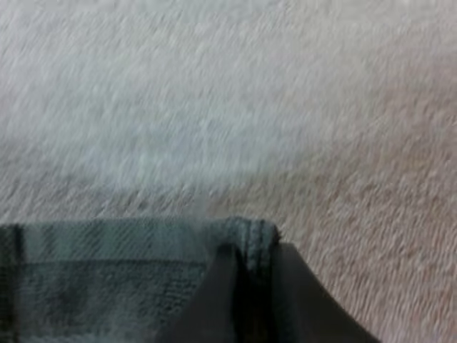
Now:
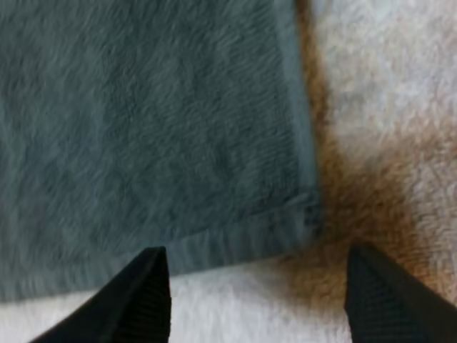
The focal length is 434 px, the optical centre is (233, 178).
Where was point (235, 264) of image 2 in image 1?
out of view
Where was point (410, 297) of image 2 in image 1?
on the gripper
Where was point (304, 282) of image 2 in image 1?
out of view
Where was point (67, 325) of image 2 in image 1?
on the gripper
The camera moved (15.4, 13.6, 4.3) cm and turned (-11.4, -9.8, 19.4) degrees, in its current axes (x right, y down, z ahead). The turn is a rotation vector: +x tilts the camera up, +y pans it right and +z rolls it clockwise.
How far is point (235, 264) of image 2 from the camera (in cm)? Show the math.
In image 1: out of view, so can't triangulate
Estimated depth ≈ 17.3 cm
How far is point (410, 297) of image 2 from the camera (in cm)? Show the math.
In image 1: it moves with the camera, so can't triangulate
Estimated depth ≈ 8.8 cm
